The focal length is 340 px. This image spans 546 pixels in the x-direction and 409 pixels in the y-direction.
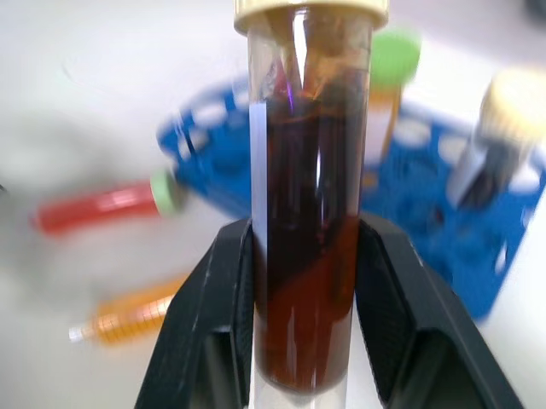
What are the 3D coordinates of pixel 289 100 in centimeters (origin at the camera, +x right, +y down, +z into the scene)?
(0.4, -2.2, 7.2)

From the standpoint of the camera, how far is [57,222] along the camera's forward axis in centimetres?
25.1

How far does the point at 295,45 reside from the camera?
0.227ft

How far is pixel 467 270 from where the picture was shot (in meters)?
0.189

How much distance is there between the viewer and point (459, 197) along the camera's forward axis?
211 millimetres

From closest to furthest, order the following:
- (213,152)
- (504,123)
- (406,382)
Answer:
(406,382), (504,123), (213,152)

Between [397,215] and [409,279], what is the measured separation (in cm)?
15.8

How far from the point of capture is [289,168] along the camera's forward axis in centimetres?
7.5

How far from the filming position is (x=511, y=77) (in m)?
0.154

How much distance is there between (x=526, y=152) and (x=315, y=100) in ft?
0.533

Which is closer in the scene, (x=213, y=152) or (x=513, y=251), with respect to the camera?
(x=513, y=251)

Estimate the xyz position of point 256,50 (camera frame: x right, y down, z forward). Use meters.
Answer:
(-0.003, -0.034, 0.074)

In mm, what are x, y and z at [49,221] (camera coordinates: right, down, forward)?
(-164, 14, 249)

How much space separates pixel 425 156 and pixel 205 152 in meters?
0.159

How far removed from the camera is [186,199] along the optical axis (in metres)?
0.275

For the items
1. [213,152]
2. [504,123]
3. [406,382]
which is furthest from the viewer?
[213,152]

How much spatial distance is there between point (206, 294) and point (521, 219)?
21.4 cm

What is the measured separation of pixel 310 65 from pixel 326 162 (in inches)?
0.81

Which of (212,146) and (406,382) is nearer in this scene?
(406,382)

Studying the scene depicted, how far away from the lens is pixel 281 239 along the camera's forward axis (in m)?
0.079

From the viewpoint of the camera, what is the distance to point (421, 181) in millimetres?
223

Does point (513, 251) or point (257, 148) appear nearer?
point (257, 148)

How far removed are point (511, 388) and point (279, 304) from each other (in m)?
0.047
